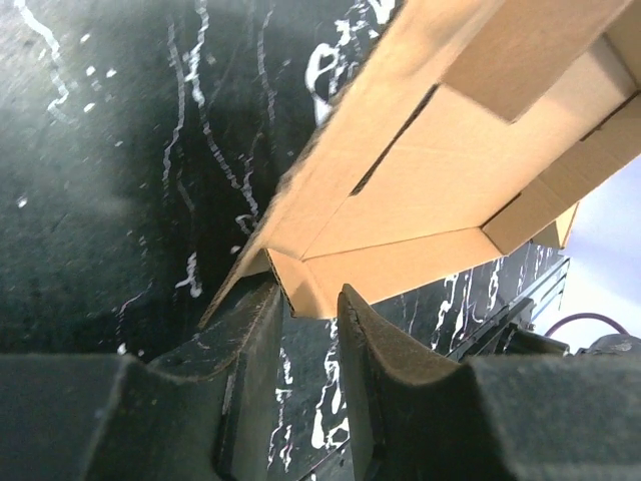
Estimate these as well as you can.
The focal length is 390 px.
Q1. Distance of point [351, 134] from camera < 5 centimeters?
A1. no

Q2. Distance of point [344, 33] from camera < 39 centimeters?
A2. yes

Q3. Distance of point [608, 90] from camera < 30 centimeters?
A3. yes

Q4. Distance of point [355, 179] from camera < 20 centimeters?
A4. yes

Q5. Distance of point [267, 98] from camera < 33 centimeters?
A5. yes

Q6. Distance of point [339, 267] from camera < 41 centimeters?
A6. yes

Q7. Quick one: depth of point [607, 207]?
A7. 58 centimeters

